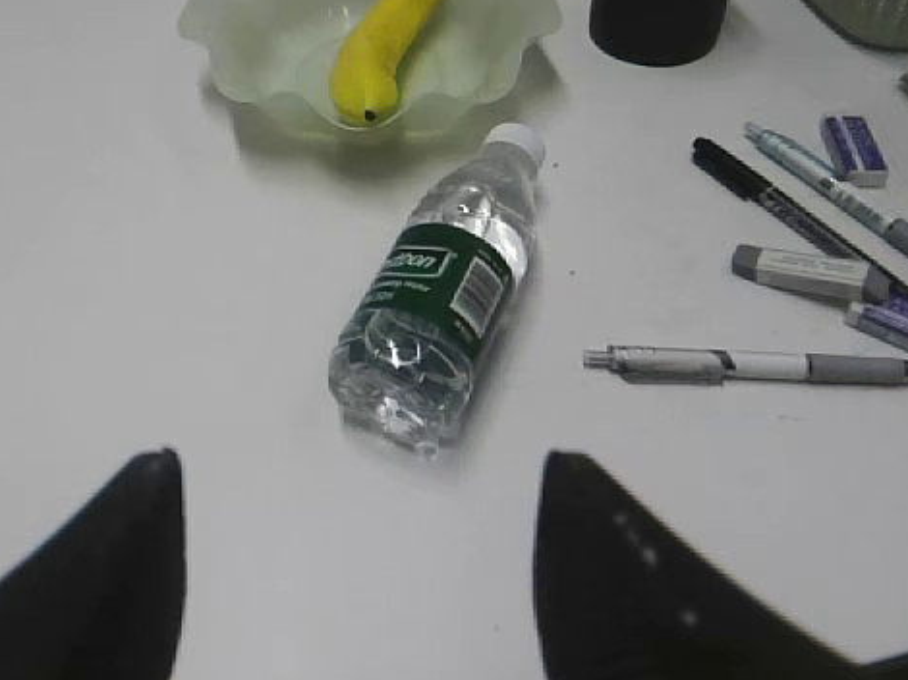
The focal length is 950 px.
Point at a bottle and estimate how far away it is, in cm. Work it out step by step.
Pixel: (418, 333)
Edge pixels: (389, 254), (506, 304)
Size in the image = sqrt((506 - 389)^2 + (304 - 254)^2) = 127 px
Real size: about 5.5 cm
Distance from the camera = focal length * real size / size in the image = 950 * 5.5 / 127 = 41.1 cm
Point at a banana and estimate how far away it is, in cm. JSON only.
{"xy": [366, 66], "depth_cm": 49.3}
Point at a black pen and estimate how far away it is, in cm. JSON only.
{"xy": [740, 178], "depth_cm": 48.8}
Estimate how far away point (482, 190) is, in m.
0.432
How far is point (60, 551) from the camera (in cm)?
9.1
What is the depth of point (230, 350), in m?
0.443
